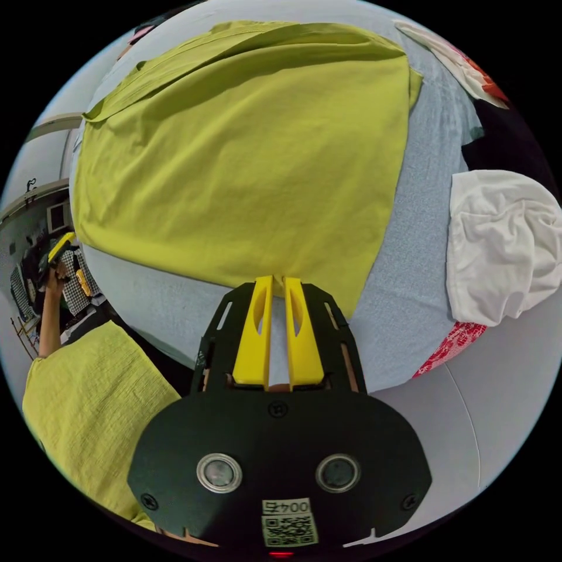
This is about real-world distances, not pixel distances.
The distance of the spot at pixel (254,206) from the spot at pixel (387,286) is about 21 centimetres.
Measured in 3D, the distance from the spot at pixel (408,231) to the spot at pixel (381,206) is 5 centimetres.
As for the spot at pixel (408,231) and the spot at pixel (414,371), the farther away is the spot at pixel (414,371).
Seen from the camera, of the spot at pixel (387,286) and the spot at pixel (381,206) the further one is the spot at pixel (387,286).
